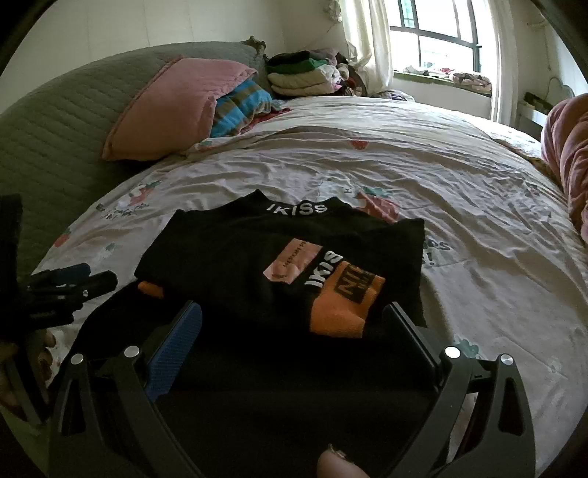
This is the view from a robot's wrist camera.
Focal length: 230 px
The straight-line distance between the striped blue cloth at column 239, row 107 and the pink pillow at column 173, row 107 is 253 millimeters.
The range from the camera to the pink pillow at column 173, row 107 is 574 millimeters.
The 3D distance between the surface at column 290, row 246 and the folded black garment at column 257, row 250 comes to 42 millimeters.
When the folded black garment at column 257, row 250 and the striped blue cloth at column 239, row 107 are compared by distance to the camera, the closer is the folded black garment.
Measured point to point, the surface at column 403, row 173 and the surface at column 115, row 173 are 927 millimeters apart.
